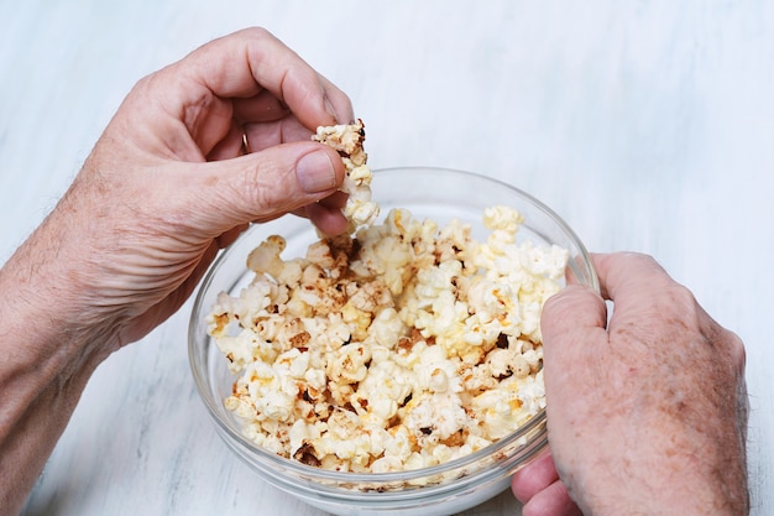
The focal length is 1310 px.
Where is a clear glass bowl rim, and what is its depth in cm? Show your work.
Pixel: (399, 474)
Edge pixels: (221, 430), (592, 266)
Size in the image = √((592 - 221)² + (430 - 266)²) = 406 px
Actual size ≈ 18.5 cm
Depth = focal length · actual size / size in the image = 1310 · 18.5 / 406 = 59.7 cm
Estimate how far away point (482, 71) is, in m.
0.858
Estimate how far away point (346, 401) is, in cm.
65.1
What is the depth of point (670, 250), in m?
0.767
